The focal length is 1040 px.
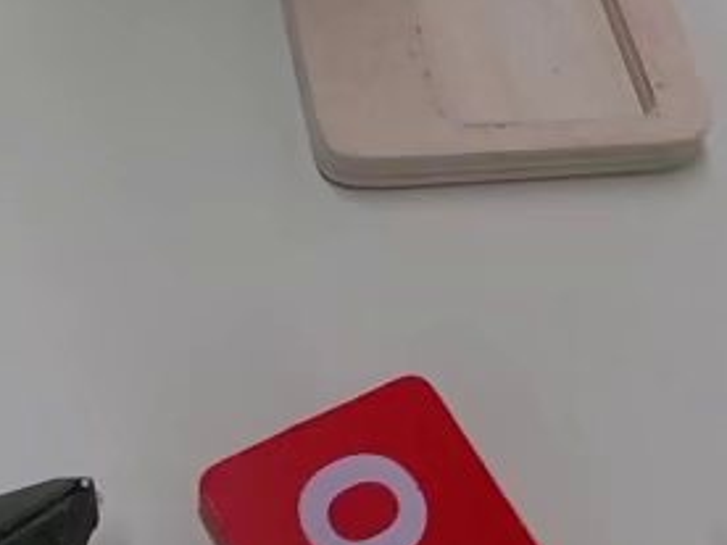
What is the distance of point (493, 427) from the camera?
0.452 feet

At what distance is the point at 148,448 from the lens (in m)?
0.128

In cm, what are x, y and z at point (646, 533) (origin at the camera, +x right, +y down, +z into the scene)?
(3.7, 3.4, 13.3)

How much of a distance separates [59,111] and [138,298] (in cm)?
3.4

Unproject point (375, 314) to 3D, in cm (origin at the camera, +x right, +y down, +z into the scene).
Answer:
(0.2, 0.6, 14.5)

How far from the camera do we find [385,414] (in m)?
0.127

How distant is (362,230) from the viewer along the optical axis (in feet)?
0.503

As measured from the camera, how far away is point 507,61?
17.3cm

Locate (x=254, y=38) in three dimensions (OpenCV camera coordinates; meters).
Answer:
(-0.017, -0.036, 0.169)

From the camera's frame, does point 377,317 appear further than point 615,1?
No

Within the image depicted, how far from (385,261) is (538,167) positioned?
0.097ft

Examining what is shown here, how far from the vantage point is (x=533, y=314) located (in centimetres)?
15.0

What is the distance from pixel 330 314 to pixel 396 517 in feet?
0.113

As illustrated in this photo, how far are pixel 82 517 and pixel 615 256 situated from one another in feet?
0.309

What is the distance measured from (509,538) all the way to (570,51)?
89 mm

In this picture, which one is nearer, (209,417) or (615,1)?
(209,417)

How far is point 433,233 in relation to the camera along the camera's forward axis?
155mm

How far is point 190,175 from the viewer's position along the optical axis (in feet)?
0.505

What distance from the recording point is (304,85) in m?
0.163
